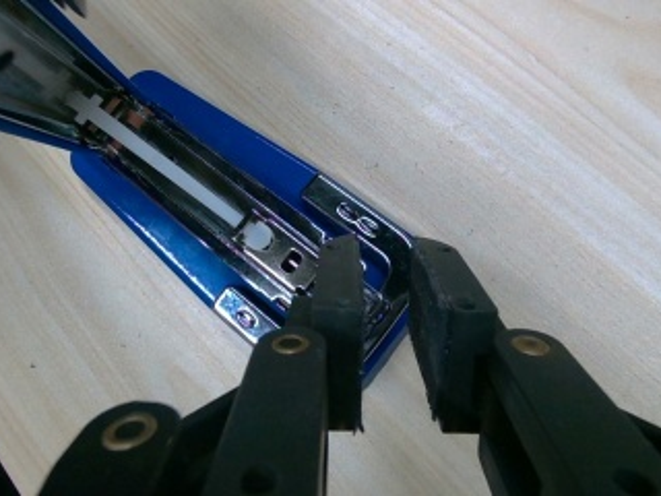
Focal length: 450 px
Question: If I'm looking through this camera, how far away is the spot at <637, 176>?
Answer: 5 in

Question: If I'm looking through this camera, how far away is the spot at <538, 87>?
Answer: 6 in

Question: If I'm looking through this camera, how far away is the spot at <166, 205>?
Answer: 6 in

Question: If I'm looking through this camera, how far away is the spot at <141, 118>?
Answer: 6 in

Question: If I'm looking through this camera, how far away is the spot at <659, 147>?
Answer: 5 in

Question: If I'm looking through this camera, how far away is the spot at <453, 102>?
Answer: 6 in

